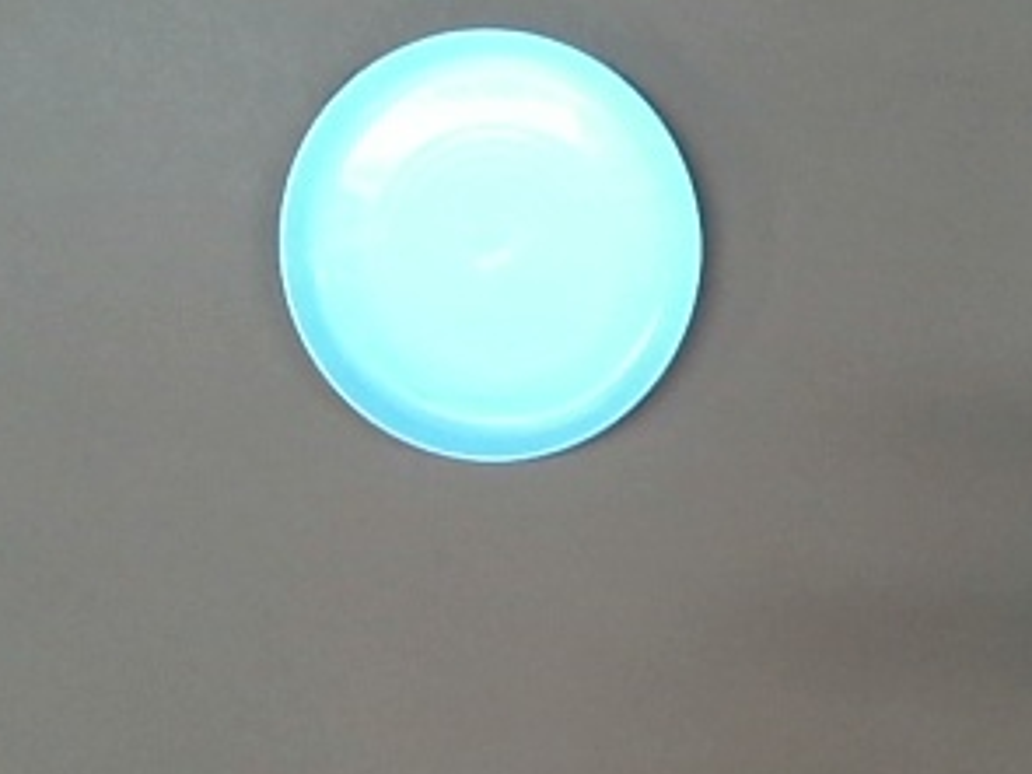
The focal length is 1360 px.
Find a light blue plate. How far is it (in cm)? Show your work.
Position in the image: (488, 211)
Opposite edges: (491, 29), (491, 460)
Size in pixels = 460 − 29 = 431 px
Real size ≈ 18.5 cm
Depth = focal length × real size ÷ size in pixels = 1360 × 18.5 ÷ 431 = 58.4 cm
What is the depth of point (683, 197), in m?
0.582
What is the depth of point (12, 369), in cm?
63.2
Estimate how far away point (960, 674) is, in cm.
63.6
